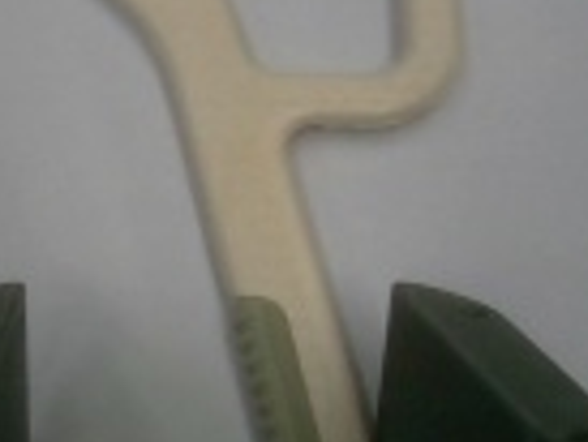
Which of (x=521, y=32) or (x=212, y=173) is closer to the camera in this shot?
(x=212, y=173)

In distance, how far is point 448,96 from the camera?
111mm

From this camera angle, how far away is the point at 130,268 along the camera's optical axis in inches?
3.89

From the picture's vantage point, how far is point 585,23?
0.427 feet

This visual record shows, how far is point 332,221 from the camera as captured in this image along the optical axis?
10.4cm

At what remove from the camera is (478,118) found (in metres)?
0.110

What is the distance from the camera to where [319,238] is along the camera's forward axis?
0.338ft

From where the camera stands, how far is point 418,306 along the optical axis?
91 mm

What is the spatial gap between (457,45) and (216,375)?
0.047m

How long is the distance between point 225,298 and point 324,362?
12 millimetres

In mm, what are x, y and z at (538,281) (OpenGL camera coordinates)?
(25, -7, -106)

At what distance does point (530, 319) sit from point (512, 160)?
1.8 centimetres

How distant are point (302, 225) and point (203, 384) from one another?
0.020 m

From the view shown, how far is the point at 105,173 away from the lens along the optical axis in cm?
10.1

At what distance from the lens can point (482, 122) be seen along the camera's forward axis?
0.110 m

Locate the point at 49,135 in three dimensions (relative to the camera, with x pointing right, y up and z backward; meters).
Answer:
(-0.027, 0.010, -0.102)

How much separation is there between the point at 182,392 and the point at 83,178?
0.085ft

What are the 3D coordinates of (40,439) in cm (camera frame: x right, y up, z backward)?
(-2.6, -2.3, -9.2)

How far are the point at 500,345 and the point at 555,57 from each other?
0.045 m
